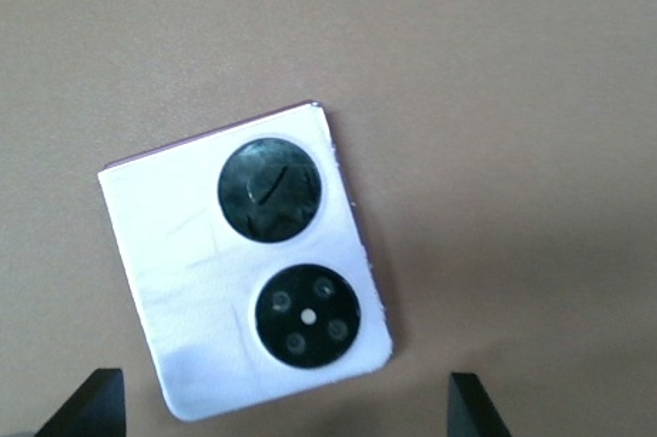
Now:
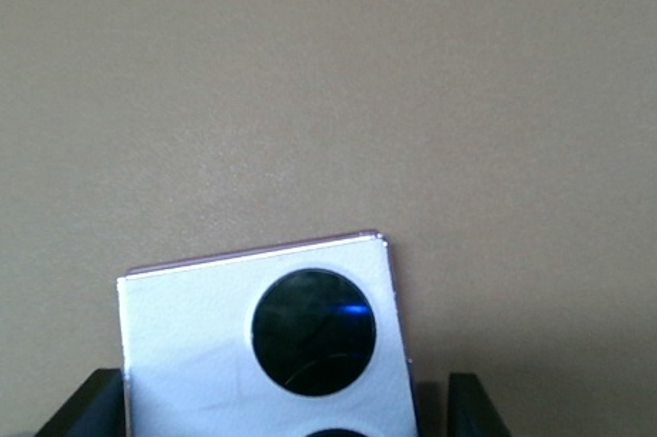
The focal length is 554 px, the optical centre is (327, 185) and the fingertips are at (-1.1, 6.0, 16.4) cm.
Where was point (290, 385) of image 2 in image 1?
[257, 236]
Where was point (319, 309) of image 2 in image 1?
[272, 170]
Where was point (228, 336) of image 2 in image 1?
[200, 206]
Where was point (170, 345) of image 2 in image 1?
[153, 220]
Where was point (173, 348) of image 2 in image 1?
[155, 222]
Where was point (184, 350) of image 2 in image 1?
[165, 223]
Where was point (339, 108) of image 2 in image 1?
out of view
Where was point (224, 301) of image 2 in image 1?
[192, 177]
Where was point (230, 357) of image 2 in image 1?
[204, 222]
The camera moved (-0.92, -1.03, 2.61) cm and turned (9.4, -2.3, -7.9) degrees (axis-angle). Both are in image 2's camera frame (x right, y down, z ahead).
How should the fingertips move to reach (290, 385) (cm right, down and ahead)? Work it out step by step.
Same point in image 1: (257, 236)
Lens distortion: small
With the camera's turn undone = (257, 236) rotated by (-9.4, 2.3, 7.9) degrees = (265, 320)
Disparity in y = 320 - 385 = -65 px
Pixels from centre = 320 - 185 = 135 px
Depth = (focal length * move down - pixels from centre * move ahead) / disparity = (554 * (-1.03) - 135 * 2.61) / (-65) = (-570.62 - 352.35) / (-65) = -922.97 / (-65) = 14.2 cm
Right of the camera = (x - centre x) * depth / focal length = (290 - 327) * 14.2 / 554 = -0.9 cm
Down from the camera = (y - centre y) * depth / focal length = (385 - 185) * 14.2 / 554 = 5.1 cm
From the fingertips = (right, down, depth) - fingertips = (-0.9, 5.1, 14.2) - (-1.1, 6.0, 16.4) = (0.2, -0.9, -2.2) cm
Between the fingers? maybe
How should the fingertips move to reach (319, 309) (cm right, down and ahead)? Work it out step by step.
Same point in image 1: (272, 170)
Lens distortion: small
With the camera's turn undone = (272, 170) rotated by (-9.4, 2.3, 7.9) degrees = (290, 255)
Disparity in y = 255 - 309 = -54 px
Pixels from centre = 255 - 185 = 70 px
Depth = (focal length * move down - pixels from centre * move ahead) / disparity = (554 * (-1.03) - 70 * 2.61) / (-54) = (-570.62 - 182.7) / (-54) = -753.32 / (-54) = 14.0 cm
Right of the camera = (x - centre x) * depth / focal length = (319 - 327) * 14.0 / 554 = -0.2 cm
Down from the camera = (y - centre y) * depth / focal length = (309 - 185) * 14.0 / 554 = 3.1 cm
From the fingertips = (right, down, depth) - fingertips = (-0.2, 3.1, 14.0) - (-1.1, 6.0, 16.4) = (0.9, -2.9, -2.4) cm
Between the fingers? no
